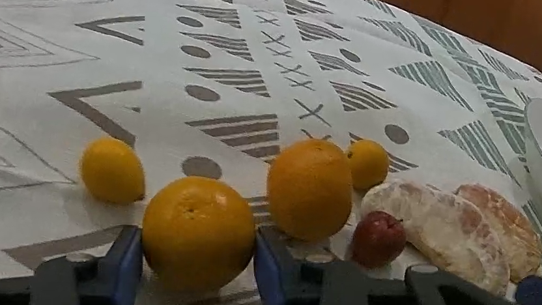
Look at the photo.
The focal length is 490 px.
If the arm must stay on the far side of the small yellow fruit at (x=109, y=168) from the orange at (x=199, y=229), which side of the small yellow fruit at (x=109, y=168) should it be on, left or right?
Left.
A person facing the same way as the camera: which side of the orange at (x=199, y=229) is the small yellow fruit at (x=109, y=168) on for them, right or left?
Left.
